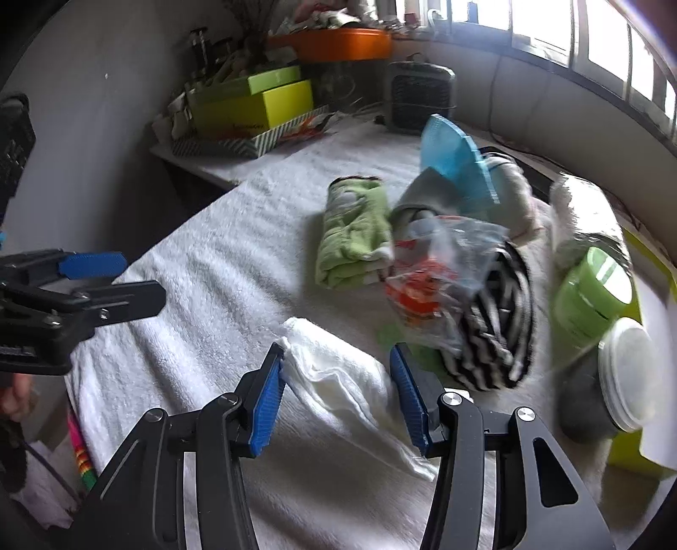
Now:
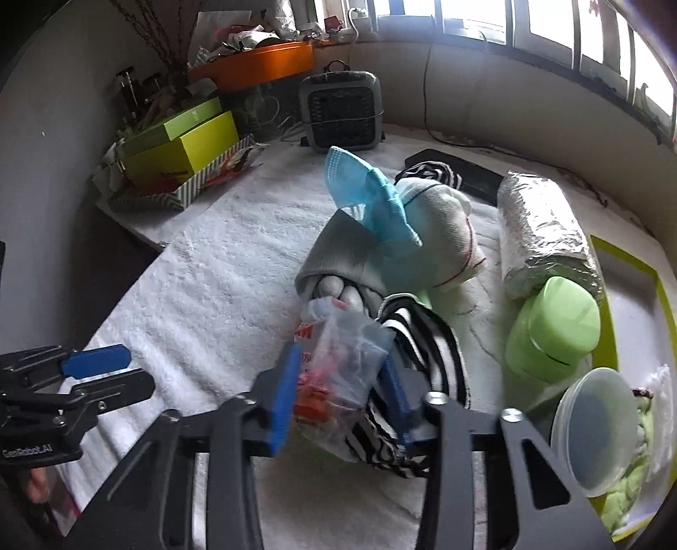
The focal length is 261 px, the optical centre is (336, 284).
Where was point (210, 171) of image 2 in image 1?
[287, 128]
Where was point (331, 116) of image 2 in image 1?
[410, 100]
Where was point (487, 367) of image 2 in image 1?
[540, 320]
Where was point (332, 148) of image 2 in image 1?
[433, 116]
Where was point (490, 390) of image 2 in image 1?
[542, 340]
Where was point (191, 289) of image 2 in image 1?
[271, 217]
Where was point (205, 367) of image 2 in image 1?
[285, 281]
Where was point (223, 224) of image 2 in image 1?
[304, 171]
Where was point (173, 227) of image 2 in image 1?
[247, 170]
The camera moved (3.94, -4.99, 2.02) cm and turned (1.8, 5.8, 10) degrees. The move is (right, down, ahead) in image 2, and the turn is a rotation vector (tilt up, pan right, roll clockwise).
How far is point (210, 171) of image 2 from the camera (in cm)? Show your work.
Same point in image 1: (287, 128)
Lens distortion: too large to triangulate
Depth: about 36.8 cm
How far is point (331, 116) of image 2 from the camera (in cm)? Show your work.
Same point in image 1: (410, 100)
Lens distortion: too large to triangulate
Depth: about 31.8 cm
